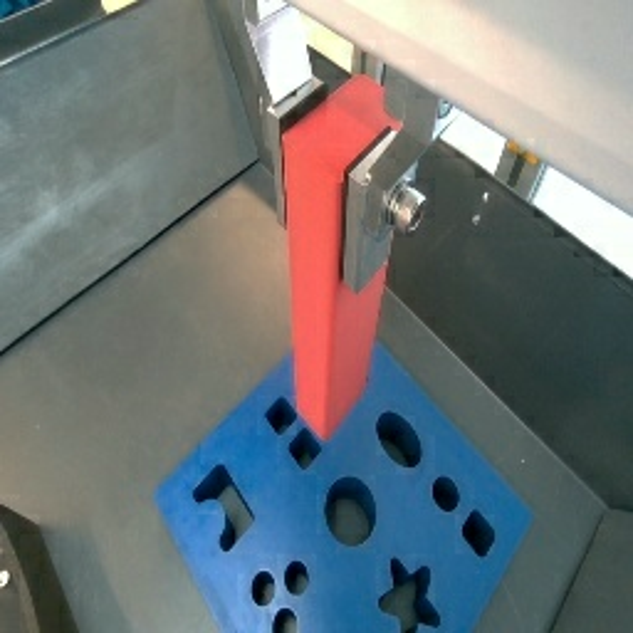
Nearer to camera: the point at column 589, row 312, or the bar at pixel column 327, row 300?
=> the bar at pixel column 327, row 300
Nearer to camera: the point at column 149, row 317, or the point at column 258, row 404?
=> the point at column 258, row 404
Nearer to camera: the point at column 441, row 419, or the point at column 253, row 604?
=> the point at column 253, row 604
Where along the depth axis is the point at column 399, row 419, counting from the camera? Roughly is fine.
=> about 36 cm
Give the 3D distance separating the point at column 399, row 419 and the bar at pixel column 327, row 300. Roughly is fine.
=> about 24 cm
What's the camera's distance to the point at column 206, row 456? Roughly is fine.
=> about 34 cm
I want to know how far the point at column 253, row 604 is from the point at column 441, row 419. Roughly is fine.
=> about 20 cm
